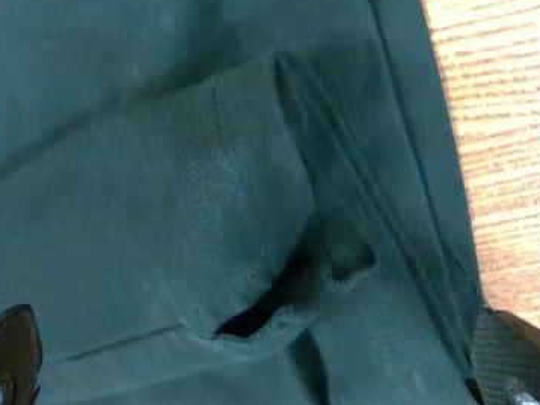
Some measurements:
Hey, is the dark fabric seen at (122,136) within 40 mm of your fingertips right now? no
